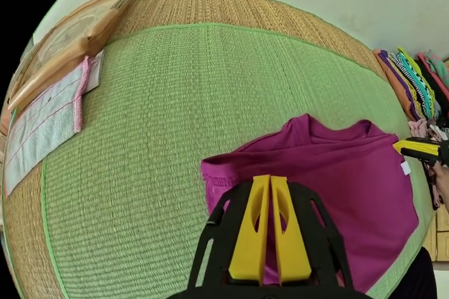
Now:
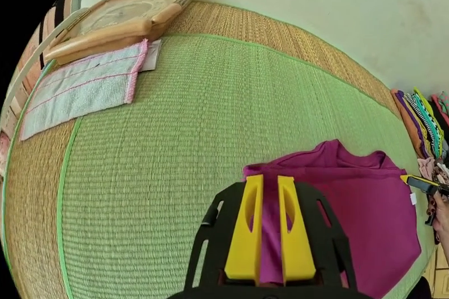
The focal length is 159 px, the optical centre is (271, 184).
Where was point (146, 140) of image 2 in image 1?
[99, 166]
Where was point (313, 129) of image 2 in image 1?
[280, 107]
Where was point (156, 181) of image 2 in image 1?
[116, 206]
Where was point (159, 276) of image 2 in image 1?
[143, 295]
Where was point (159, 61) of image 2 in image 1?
[102, 74]
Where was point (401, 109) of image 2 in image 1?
[386, 70]
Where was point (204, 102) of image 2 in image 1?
[149, 107]
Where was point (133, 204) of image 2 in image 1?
[103, 233]
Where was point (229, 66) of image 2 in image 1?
[174, 57]
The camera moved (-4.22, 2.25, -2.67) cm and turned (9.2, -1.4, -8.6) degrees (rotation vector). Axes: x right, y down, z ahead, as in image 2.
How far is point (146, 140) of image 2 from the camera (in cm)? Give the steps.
Match in image 1: (99, 166)
Lens distortion: too large to triangulate
Depth by eye ~ 15.5 cm
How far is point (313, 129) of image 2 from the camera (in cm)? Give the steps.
Match in image 1: (280, 107)
Lens distortion: too large to triangulate
Depth by eye ~ 27.7 cm
